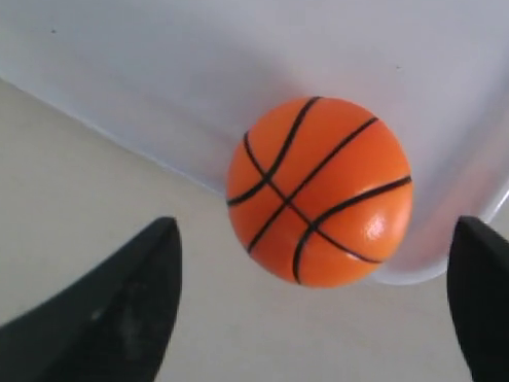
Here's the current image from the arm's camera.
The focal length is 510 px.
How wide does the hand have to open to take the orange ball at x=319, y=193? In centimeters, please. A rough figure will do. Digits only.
5
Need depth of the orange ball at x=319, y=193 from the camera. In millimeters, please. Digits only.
139
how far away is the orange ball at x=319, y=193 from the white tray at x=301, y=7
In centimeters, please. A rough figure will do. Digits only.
8
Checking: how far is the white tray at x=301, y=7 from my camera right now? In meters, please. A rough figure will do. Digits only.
0.18
